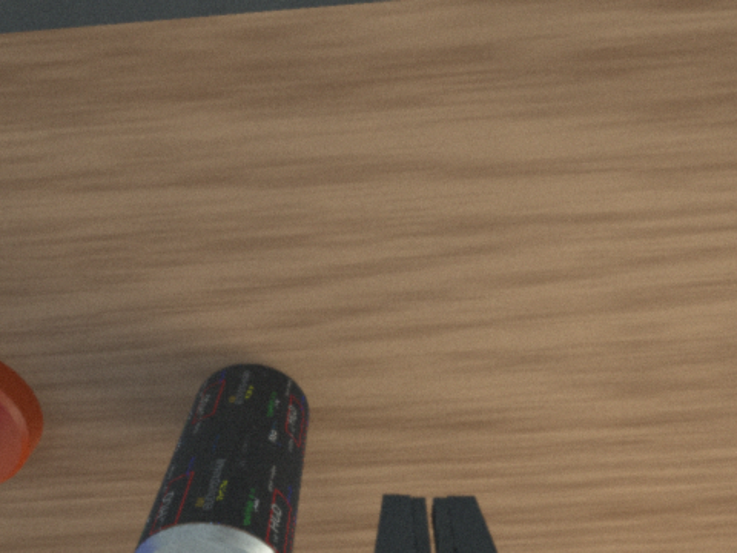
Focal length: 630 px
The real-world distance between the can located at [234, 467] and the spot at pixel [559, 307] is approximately 0.187 m.
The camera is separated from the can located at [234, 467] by 0.278 m.
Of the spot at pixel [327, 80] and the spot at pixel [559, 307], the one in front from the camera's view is the spot at pixel [327, 80].
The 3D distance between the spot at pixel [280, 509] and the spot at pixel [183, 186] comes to 0.159 m.
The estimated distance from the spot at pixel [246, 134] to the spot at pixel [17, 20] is 0.109 m.
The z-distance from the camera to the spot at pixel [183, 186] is 0.311 m.
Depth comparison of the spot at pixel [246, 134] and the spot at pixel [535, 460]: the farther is the spot at pixel [535, 460].
